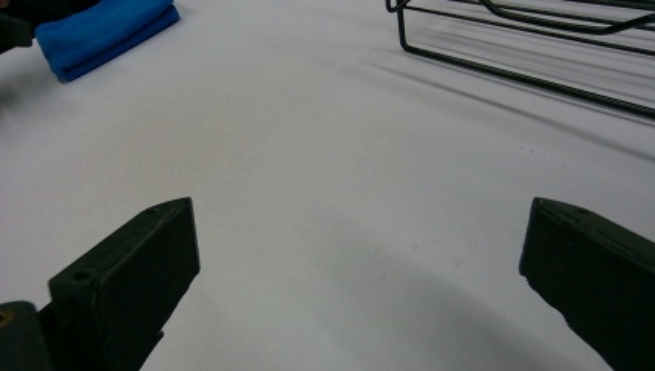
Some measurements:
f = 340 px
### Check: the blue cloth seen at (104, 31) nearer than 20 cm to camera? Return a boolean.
false

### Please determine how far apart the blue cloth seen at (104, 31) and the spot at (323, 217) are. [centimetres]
Looks like 36.7 cm.

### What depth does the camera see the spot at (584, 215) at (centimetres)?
Looks like 7.4 cm.

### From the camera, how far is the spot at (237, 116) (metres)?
It's roughly 0.245 m from the lens.

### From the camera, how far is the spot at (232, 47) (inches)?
Somewhere near 12.6 in.

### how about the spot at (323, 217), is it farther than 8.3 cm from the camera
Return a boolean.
true

